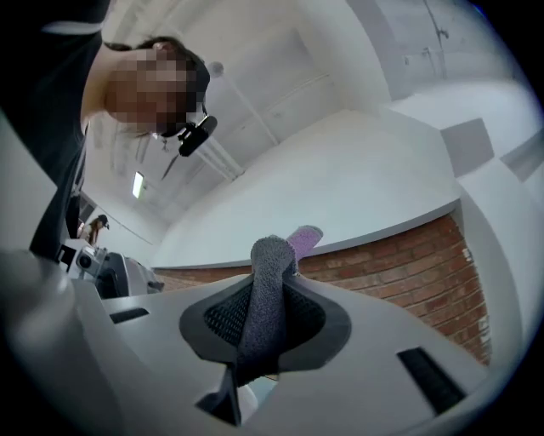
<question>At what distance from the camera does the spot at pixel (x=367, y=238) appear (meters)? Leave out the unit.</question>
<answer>0.48</answer>
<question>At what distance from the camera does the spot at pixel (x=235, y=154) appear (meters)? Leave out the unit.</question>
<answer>2.03</answer>
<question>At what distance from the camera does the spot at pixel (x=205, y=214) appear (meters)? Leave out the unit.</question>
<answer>1.93</answer>
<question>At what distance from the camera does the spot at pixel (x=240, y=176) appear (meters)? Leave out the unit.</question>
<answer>1.90</answer>
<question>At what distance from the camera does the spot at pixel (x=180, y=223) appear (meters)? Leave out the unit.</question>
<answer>2.89</answer>
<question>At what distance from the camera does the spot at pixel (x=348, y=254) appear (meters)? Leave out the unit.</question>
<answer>0.58</answer>
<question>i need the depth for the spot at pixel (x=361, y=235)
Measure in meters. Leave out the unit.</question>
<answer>0.47</answer>
